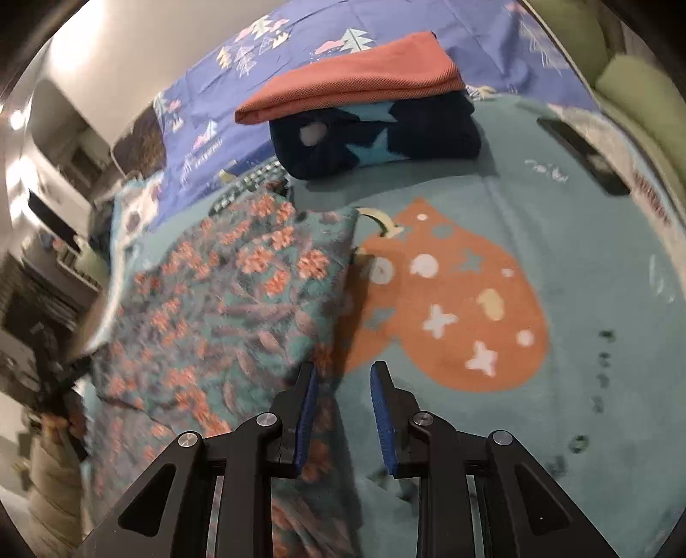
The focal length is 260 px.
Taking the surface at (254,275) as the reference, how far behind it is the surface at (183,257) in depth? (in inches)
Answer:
3.2 in
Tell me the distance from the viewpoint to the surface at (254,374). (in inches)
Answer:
5.2 in
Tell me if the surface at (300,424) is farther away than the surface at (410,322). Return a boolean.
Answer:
false
